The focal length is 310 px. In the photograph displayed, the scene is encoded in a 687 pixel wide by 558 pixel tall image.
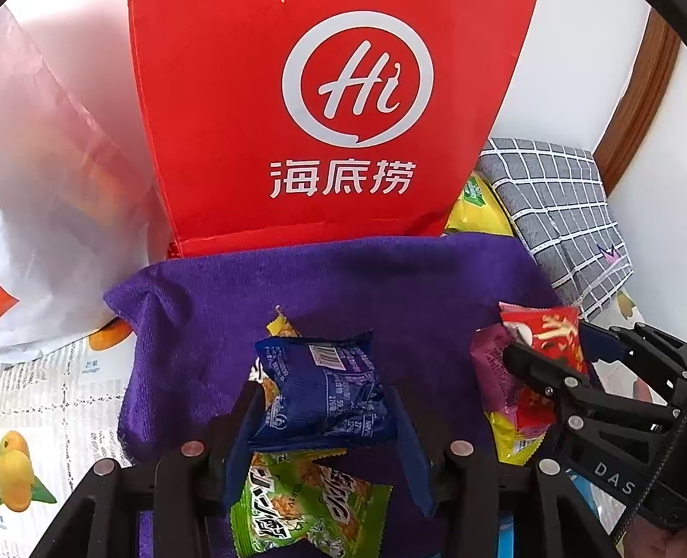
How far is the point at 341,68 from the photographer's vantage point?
13.1 centimetres

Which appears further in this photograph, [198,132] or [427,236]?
[427,236]

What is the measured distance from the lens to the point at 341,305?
228mm

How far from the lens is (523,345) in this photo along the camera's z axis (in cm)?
14.3

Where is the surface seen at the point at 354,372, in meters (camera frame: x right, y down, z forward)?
(0.004, 0.034, 0.111)

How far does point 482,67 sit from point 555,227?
0.755 feet

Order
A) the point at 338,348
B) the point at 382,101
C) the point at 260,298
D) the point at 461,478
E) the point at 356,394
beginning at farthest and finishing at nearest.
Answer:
the point at 260,298
the point at 382,101
the point at 338,348
the point at 356,394
the point at 461,478

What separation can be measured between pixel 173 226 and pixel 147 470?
0.153 meters

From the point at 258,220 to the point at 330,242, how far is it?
56 mm

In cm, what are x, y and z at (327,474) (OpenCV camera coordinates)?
(-0.7, 9.2, 12.6)

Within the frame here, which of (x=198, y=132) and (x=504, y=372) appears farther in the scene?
(x=504, y=372)

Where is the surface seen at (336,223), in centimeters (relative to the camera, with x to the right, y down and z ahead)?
(-0.5, -4.0, 22.0)

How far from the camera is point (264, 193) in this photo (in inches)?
7.14

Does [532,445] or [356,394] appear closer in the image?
[356,394]

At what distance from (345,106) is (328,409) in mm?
147

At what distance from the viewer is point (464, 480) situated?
5.8 centimetres

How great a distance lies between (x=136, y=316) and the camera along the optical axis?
0.166m

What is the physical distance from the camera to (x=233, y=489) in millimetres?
61

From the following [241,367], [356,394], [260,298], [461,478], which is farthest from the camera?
[260,298]

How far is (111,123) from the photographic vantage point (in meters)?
0.178

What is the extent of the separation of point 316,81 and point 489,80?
115 mm

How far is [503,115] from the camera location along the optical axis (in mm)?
313

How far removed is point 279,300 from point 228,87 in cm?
14.6
